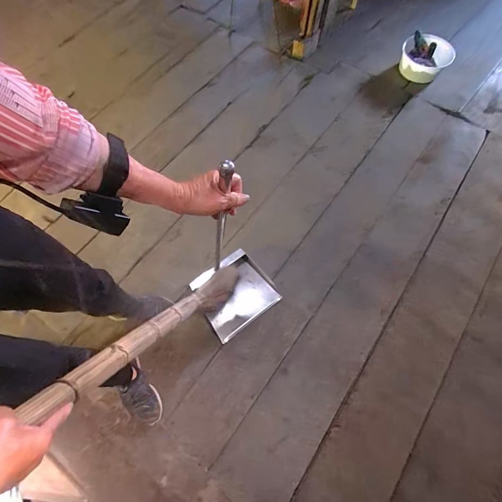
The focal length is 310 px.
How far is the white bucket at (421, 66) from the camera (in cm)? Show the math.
Edges: (400, 58), (455, 58)
Actual size ≈ 26.6 cm
Size in pixels = 455 - 400 = 55 px
Distance = focal length · actual size / size in pixels = 310 · 26.6 / 55 = 149.9 cm
